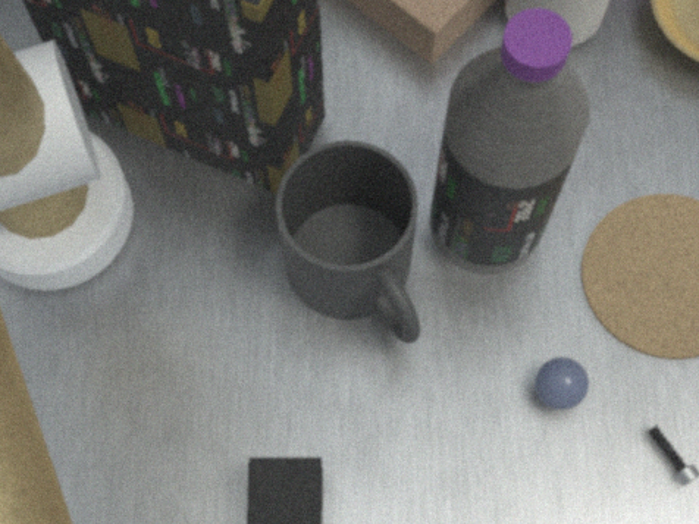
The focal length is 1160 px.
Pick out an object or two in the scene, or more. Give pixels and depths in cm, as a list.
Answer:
- mug [350,226]: 71.1 cm
- block [285,498]: 61.6 cm
- bottle [508,146]: 56.0 cm

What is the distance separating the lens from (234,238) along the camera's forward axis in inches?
28.05

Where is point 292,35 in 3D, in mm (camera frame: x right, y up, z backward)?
(-29, 116, -598)

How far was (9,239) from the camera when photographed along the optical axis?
675mm

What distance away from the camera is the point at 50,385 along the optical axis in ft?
2.229

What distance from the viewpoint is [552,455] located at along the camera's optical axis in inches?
26.14

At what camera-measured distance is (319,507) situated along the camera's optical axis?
614 millimetres

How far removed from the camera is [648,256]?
27.69 inches

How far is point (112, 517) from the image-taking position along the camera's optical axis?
65.1 cm

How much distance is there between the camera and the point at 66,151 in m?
0.588
